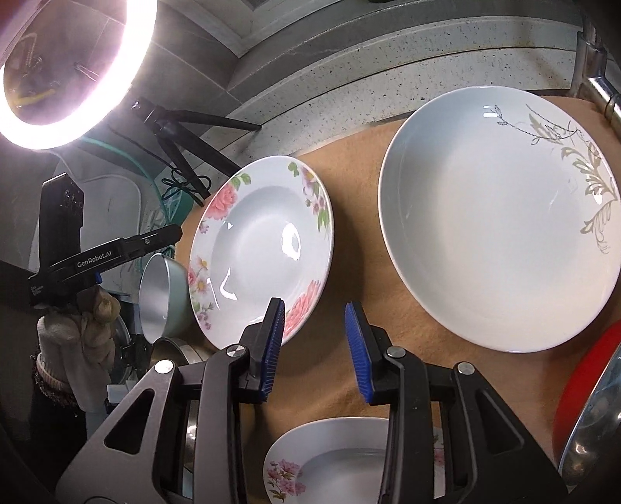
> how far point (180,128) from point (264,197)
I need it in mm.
About 139 millimeters, straight-line.
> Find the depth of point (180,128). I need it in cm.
Somewhere near 22.3 centimeters.
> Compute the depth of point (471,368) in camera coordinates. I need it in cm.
Around 6.3 centimeters.
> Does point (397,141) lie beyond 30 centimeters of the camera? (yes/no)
no
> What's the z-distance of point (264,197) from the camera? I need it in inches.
Approximately 8.8 inches.
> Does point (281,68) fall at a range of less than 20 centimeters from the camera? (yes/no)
no
